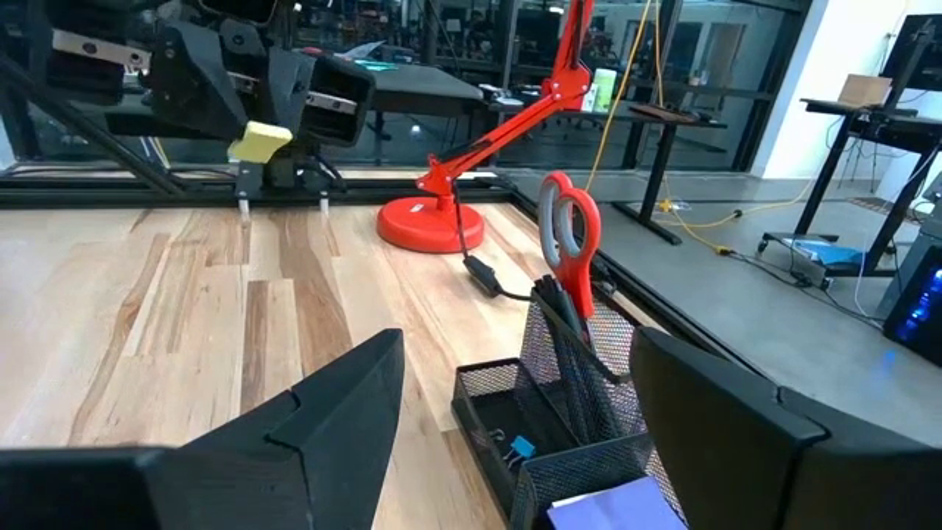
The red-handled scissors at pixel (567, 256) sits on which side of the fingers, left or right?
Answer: Right.
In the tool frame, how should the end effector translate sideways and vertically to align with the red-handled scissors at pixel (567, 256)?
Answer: 5.3cm right, then 6.1cm down.
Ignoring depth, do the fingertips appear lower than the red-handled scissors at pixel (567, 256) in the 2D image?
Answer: Yes.
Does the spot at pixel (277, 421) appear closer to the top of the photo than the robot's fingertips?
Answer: No.
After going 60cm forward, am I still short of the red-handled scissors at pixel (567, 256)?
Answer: No.
